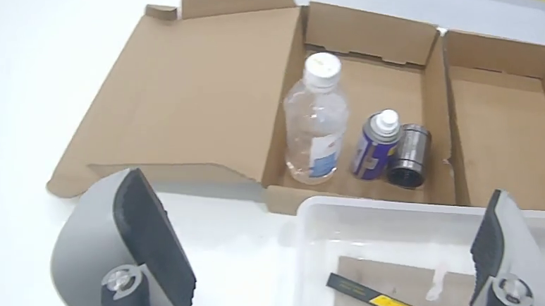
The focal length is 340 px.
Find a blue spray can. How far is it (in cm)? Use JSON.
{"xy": [378, 145], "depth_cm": 38.0}
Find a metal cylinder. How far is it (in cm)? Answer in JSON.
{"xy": [407, 154], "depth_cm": 42.2}
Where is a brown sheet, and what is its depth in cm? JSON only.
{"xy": [385, 279], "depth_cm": 39.3}
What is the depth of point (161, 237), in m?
0.108
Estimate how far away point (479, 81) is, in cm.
56.6
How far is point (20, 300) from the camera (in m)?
0.343
